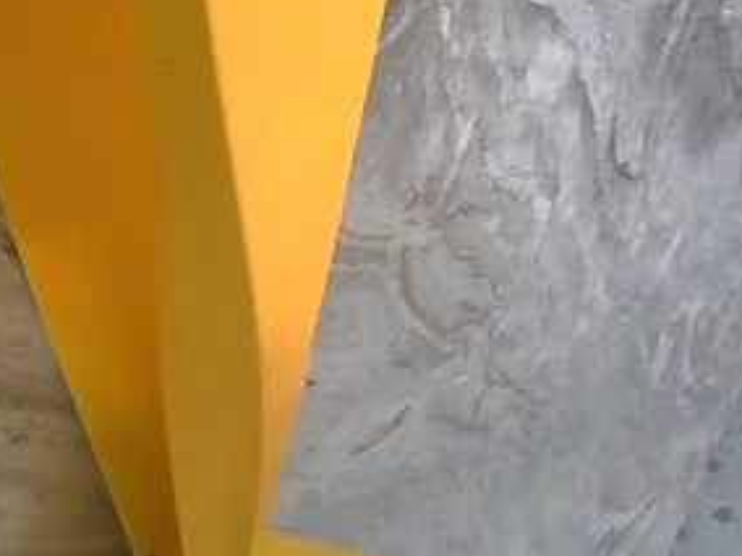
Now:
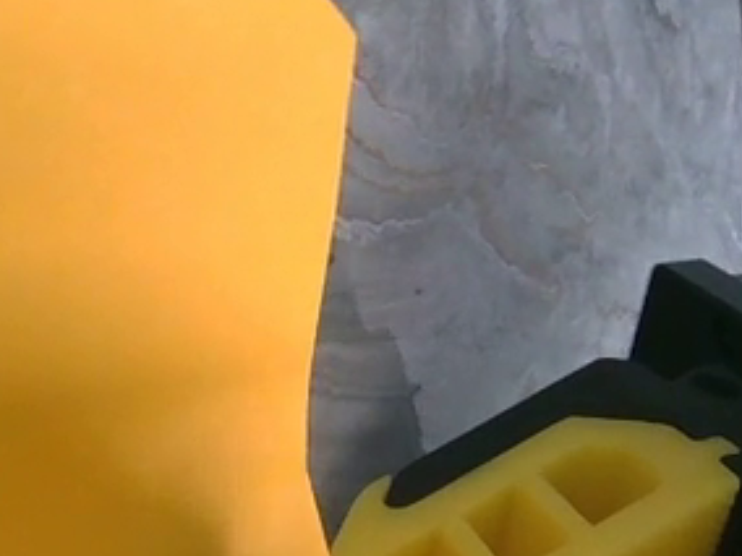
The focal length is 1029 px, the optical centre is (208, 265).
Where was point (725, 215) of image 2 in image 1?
[638, 336]
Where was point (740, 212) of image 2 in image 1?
[657, 338]
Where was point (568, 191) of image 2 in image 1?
[485, 279]
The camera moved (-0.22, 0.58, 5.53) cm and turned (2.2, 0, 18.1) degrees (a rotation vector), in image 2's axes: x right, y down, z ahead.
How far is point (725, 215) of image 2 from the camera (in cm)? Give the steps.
Same point in image 1: (638, 336)
Lens distortion: small
Corrected for the turn = (638, 336) rotated by (-2.2, 0, -18.1) degrees = (645, 238)
Shift in x = 645 - 725 = -80 px
Pixels from centre = 645 - 208 = 437 px
Depth = (focal length * move right - pixels from centre * move ahead) / shift = (1029 * (-0.22) - 437 * 5.53) / (-80) = (-226.38 - 2416.61) / (-80) = -2642.99 / (-80) = 33.0 cm
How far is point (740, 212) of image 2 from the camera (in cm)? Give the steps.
Same point in image 1: (657, 338)
Lens distortion: small
Corrected for the turn = (657, 338) rotated by (-2.2, 0, -18.1) degrees = (664, 234)
Shift in x = 664 - 740 = -76 px
Pixels from centre = 664 - 208 = 456 px
Depth = (focal length * move right - pixels from centre * move ahead) / shift = (1029 * (-0.22) - 456 * 5.53) / (-76) = (-226.38 - 2521.68) / (-76) = -2748.06 / (-76) = 36.2 cm
